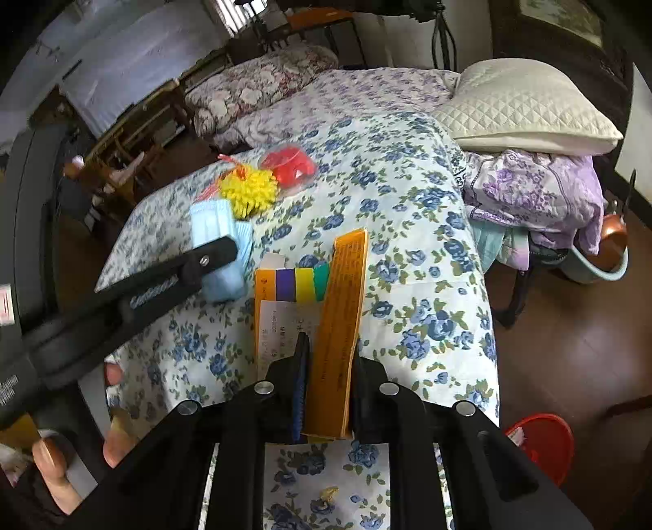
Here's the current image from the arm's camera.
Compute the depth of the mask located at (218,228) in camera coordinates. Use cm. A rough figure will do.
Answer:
About 16 cm
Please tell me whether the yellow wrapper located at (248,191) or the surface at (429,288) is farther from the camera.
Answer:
The yellow wrapper located at (248,191)
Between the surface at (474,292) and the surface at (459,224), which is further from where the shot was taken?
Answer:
The surface at (459,224)
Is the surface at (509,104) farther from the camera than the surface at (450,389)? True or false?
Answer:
True
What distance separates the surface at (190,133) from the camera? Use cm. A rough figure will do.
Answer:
About 209 cm
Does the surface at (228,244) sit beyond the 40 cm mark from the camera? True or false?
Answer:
False
